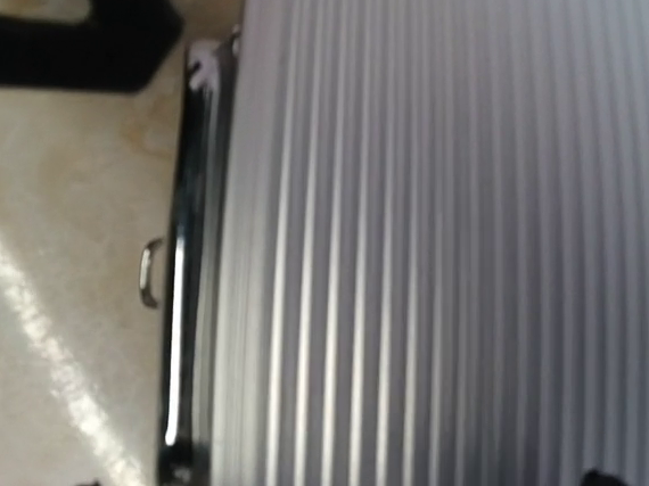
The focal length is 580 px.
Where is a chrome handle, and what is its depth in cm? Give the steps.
Pixel: (148, 253)
Endpoints: (147, 306), (152, 239)
Size in the image = sqrt((152 - 147)**2 + (306 - 239)**2) = 67 px
Physical size ~ 1.9 cm
Distance from the camera = focal length * physical size / size in the image = 580 * 1.9 / 67 = 16.4 cm
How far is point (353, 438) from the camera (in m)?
0.100
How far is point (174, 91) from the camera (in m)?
0.168
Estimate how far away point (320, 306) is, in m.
0.103
